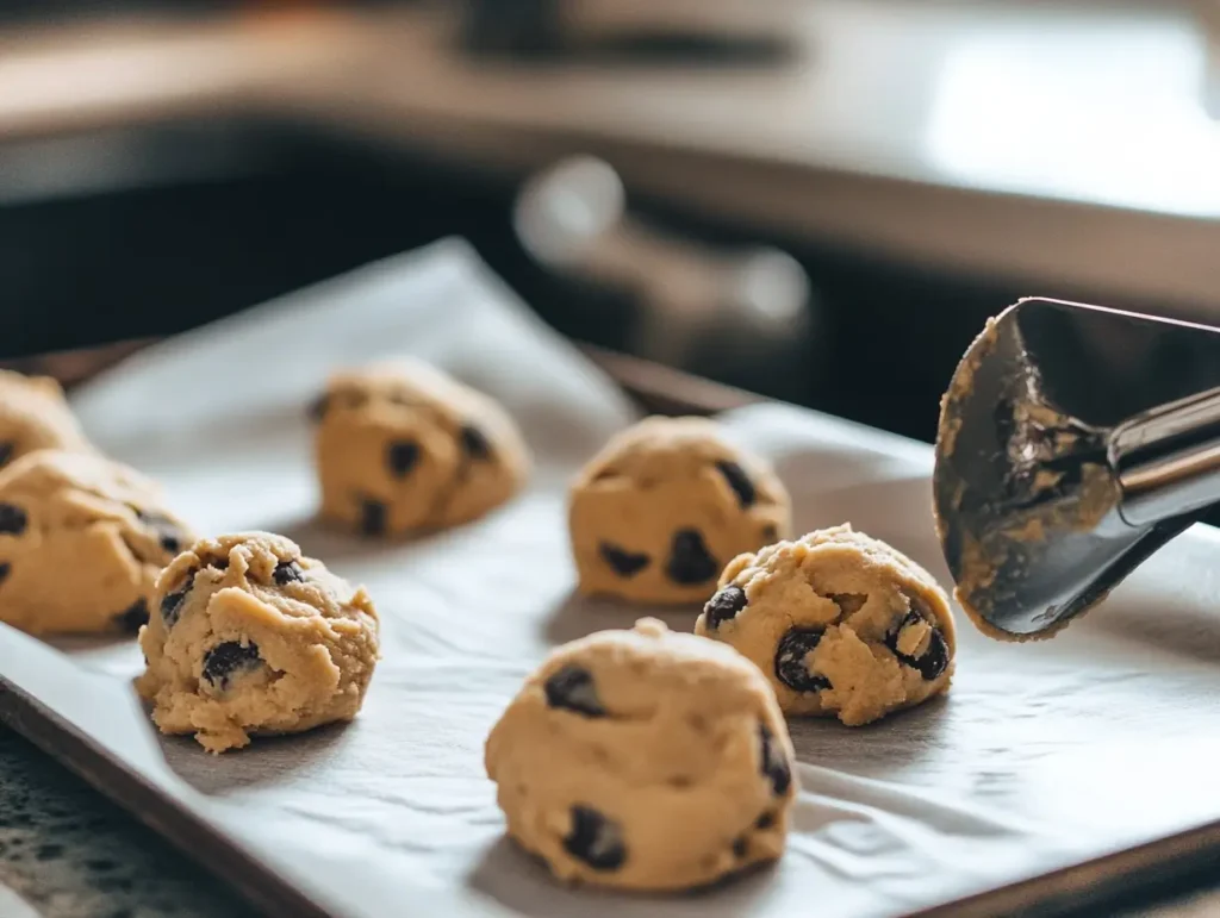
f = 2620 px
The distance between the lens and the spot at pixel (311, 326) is 663 millimetres.
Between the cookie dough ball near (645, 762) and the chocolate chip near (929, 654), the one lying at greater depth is the chocolate chip.
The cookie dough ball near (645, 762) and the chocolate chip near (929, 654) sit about 78 millimetres from each other.
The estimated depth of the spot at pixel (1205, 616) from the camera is 464 millimetres.
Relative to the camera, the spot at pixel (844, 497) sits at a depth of 533 millimetres.
